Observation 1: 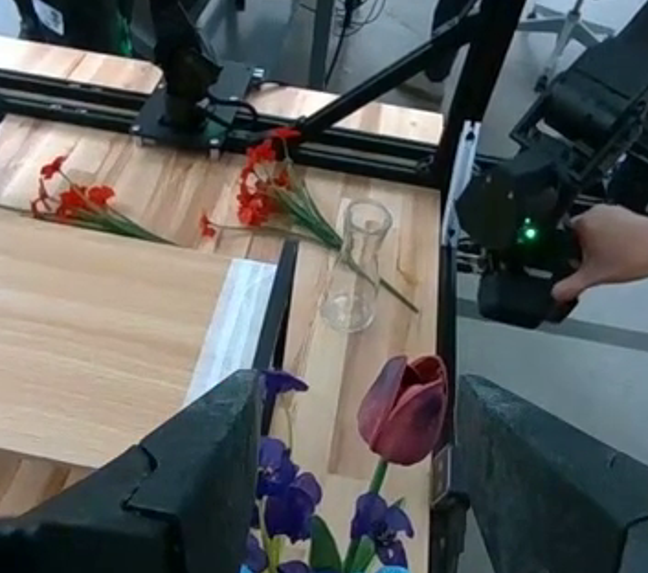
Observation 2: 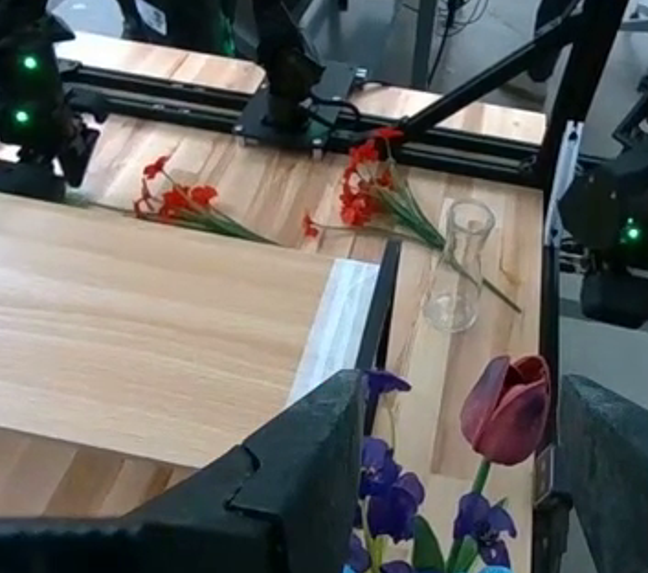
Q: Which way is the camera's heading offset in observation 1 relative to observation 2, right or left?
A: right
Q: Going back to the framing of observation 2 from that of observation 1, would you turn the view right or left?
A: left
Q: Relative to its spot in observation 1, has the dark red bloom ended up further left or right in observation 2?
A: right
